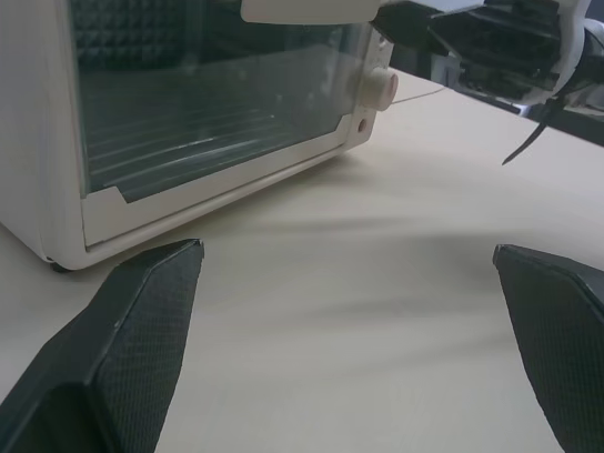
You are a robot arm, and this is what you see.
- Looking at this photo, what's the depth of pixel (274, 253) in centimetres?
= 27.9
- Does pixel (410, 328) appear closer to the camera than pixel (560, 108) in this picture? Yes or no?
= yes
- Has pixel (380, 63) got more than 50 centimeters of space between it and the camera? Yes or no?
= no
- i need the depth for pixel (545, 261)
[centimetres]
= 8.1
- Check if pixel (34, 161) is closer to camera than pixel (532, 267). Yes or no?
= no
